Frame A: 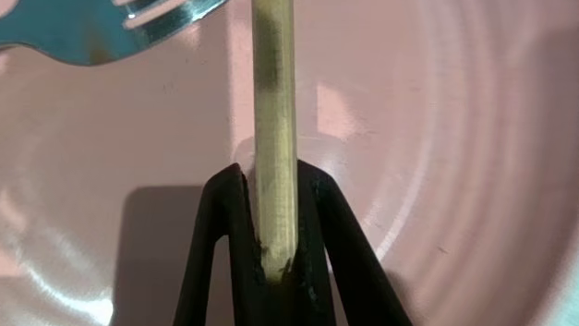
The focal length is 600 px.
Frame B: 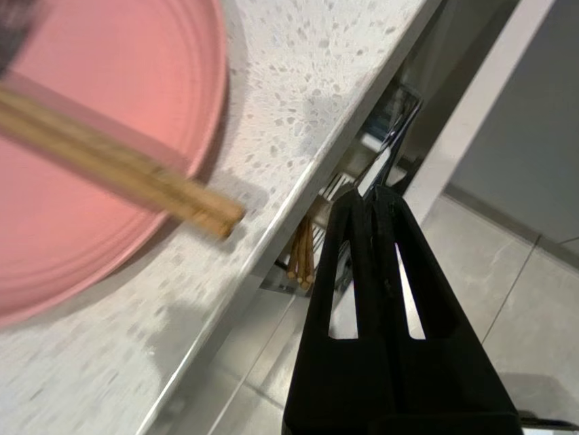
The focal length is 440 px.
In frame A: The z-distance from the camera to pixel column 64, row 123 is 15.5 cm.
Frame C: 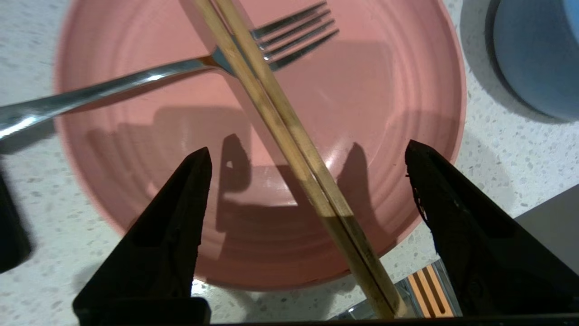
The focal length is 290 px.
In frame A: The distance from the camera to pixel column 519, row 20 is 15.7 cm.
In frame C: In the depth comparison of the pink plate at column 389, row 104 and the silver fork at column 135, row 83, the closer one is the silver fork.
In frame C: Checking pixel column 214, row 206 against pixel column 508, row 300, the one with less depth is pixel column 508, row 300.
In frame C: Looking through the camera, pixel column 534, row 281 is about 6.1 cm away.
